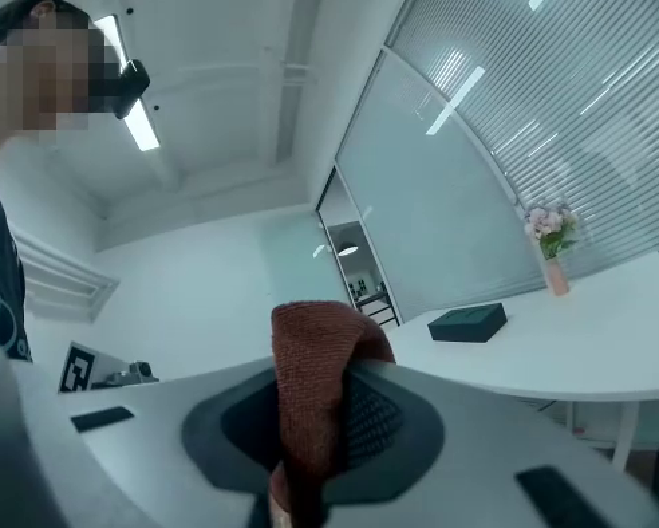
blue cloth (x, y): blue cloth not found
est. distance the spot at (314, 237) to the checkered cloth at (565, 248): not in frame
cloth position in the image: (312, 409)
